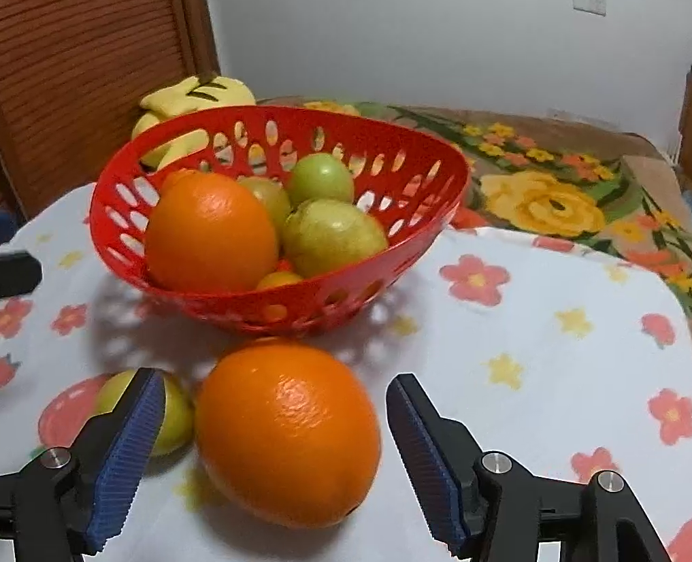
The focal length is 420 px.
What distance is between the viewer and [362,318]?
282 mm

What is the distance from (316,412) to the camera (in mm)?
149

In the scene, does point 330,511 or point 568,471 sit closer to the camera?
point 330,511

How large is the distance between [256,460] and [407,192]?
0.22 m

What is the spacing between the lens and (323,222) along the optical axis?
0.762 feet

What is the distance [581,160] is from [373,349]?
3.617 ft

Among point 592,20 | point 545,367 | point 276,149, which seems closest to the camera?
point 545,367

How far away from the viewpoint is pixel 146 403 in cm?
9.6

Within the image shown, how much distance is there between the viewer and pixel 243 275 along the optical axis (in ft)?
0.75

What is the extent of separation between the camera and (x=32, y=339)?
0.26 m

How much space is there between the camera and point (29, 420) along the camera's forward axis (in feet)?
0.68

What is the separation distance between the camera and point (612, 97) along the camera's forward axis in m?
1.62

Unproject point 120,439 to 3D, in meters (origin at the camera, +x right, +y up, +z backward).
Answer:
(-0.049, -0.036, -0.079)

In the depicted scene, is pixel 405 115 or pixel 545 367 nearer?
pixel 545 367

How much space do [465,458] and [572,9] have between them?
211.1cm

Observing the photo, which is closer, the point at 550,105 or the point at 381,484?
the point at 381,484

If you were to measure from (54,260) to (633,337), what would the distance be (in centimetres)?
50.5

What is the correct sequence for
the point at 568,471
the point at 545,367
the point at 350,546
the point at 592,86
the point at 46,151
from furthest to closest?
1. the point at 592,86
2. the point at 46,151
3. the point at 545,367
4. the point at 568,471
5. the point at 350,546

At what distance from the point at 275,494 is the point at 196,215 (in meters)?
0.15

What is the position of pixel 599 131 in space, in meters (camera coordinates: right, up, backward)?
(0.872, 0.476, -1.155)

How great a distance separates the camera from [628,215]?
84.8cm

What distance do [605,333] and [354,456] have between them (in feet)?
0.71

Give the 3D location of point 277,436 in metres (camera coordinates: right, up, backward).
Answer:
(-0.023, -0.056, -0.143)
